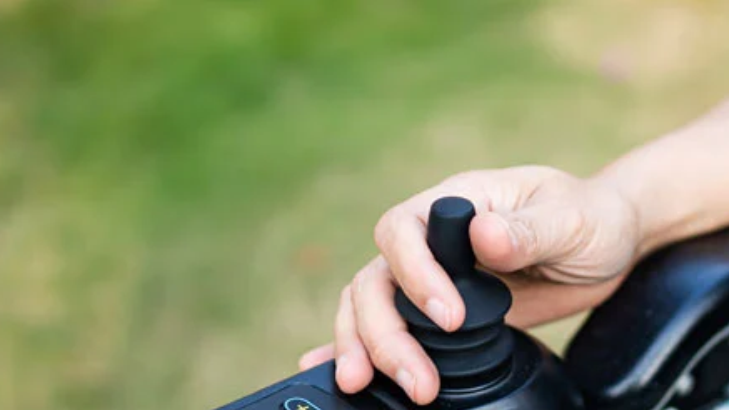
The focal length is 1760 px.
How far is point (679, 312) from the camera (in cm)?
69.3
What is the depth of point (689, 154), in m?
0.733
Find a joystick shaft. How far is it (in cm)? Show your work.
Position in the image: (481, 300)
Opposite edges: (447, 197), (474, 394)
Apparent size = √((474 - 447)² + (394 - 197)²) = 199 px
True size ≈ 7.1 cm
Depth = focal length × true size / apparent size = 1760 × 7.1 / 199 = 62.8 cm
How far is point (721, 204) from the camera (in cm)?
73.5
